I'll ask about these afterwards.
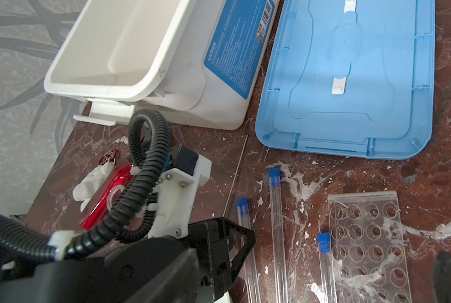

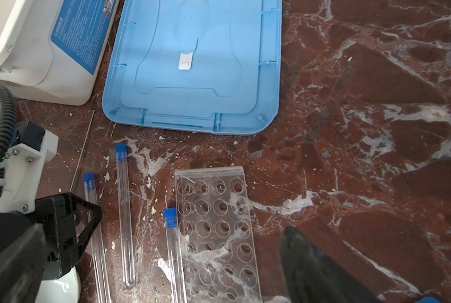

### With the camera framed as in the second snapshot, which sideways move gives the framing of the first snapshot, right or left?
left

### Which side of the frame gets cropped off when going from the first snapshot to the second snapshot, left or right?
left

